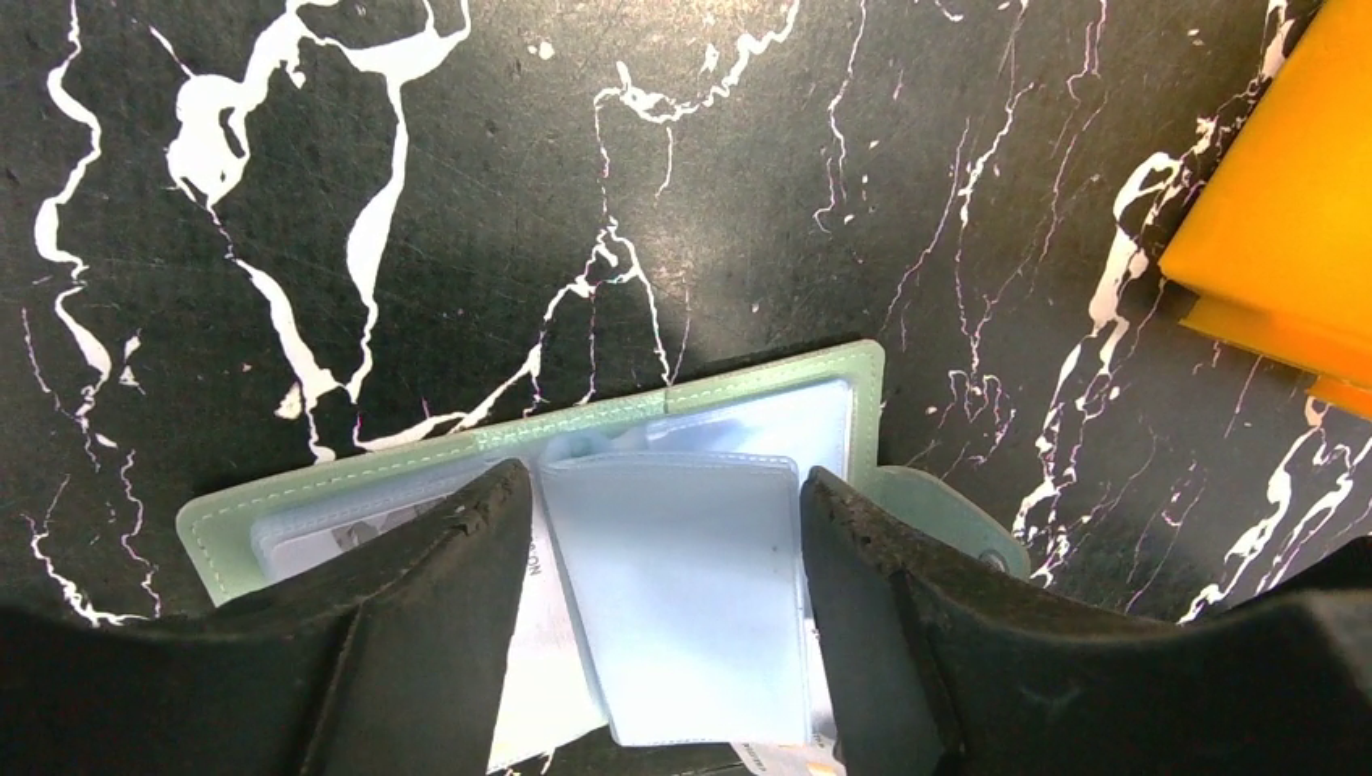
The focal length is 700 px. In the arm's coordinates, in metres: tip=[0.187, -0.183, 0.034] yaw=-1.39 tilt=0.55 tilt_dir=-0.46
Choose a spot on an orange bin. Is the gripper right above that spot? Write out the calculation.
Orange bin: at (1269, 251)
Going straight down, the gripper lands at: (662, 477)
Error right in the picture ≈ 0.159 m
Error up in the picture ≈ 0.039 m
Picture right, in the arm's axes = (cos(yaw), sin(yaw)) = (cos(-1.39), sin(-1.39)) = (0.180, -0.984)
Picture up, in the arm's axes = (-sin(yaw), cos(yaw)) = (0.984, 0.180)
Move = error right × picture right + error up × picture up = 0.159 × (0.180, -0.984) + 0.039 × (0.984, 0.180) = (0.067, -0.149) m
Goal = tip + move = (0.187, -0.183) + (0.067, -0.149) = (0.254, -0.332) m
Distance to move = √(0.067² + (-0.149)²) = 0.163 m
Lined up (within 0.02 m)? 0.163 ≥ 0.02, so no
